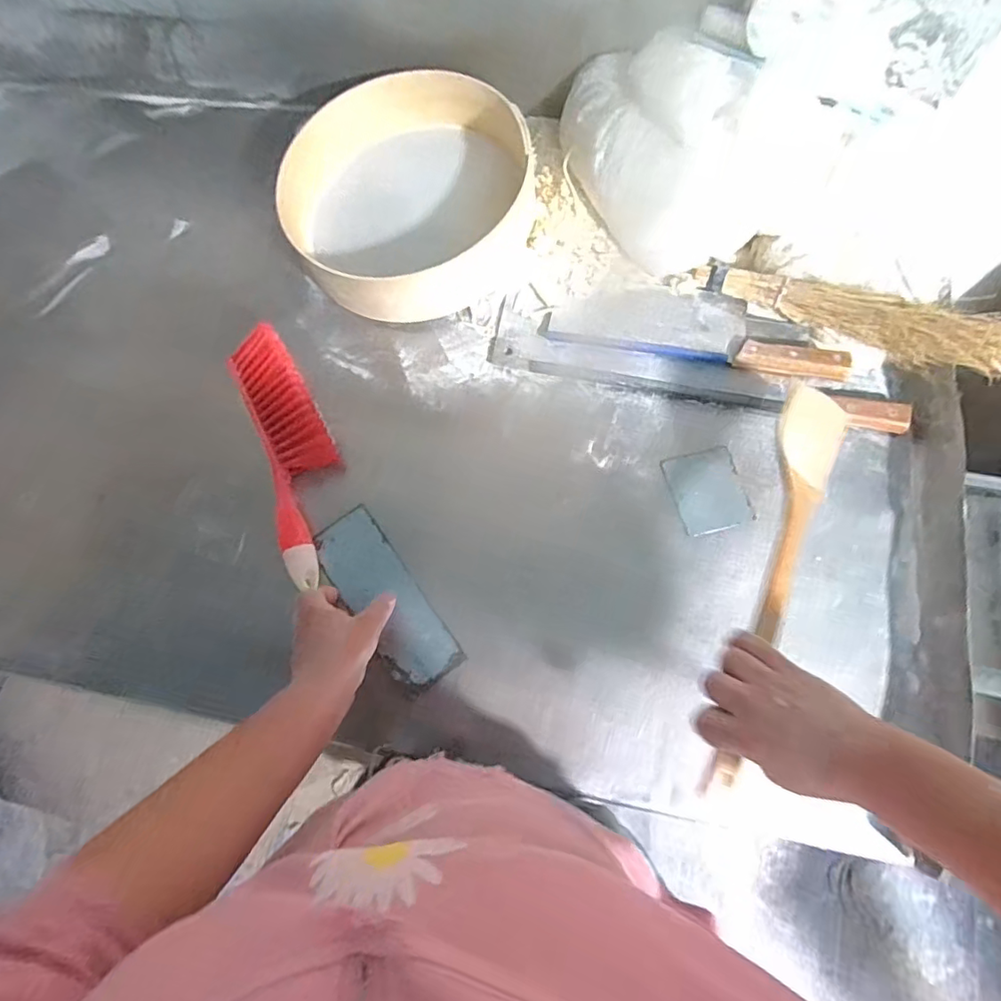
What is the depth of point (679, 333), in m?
0.612
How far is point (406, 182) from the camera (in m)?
0.639
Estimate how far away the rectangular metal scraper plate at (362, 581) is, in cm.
56.2
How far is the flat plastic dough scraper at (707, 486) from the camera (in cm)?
58.5
